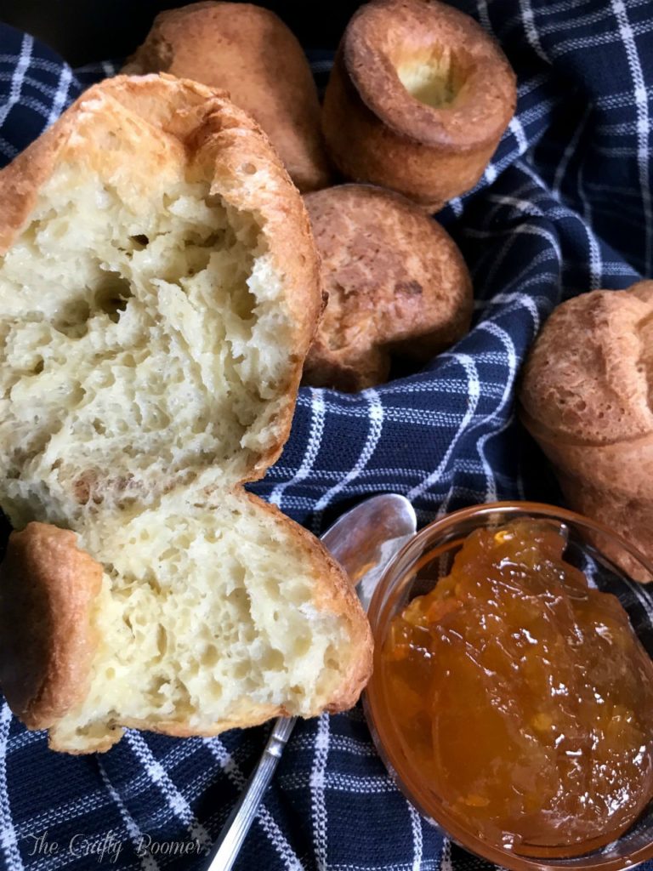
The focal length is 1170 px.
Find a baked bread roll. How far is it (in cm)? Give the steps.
Position in the image: (383, 286)
Edge pixels: (378, 384), (383, 190)
Size in the image = sqrt((383 - 378)^2 + (384 - 190)^2) = 194 px
Real size: about 6.0 cm
Distance = focal length * real size / size in the image = 1170 * 6.0 / 194 = 36.2 cm
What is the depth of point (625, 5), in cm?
37.9
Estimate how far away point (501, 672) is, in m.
0.333
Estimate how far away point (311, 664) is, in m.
0.295
